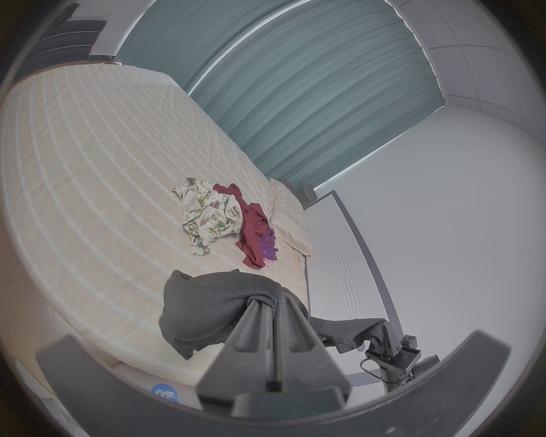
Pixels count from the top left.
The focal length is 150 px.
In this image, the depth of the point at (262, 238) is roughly seventy-one centimetres.
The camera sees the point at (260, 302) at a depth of eight centimetres.
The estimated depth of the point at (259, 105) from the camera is one hundred twenty-six centimetres.
